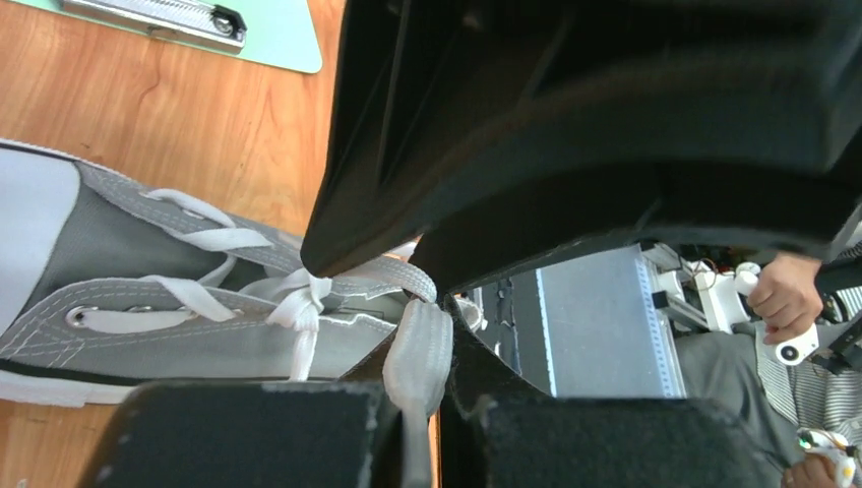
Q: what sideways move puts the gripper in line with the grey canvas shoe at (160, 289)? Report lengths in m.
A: 0.100 metres left
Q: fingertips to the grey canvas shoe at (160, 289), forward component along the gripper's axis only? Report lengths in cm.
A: 0.7 centimetres
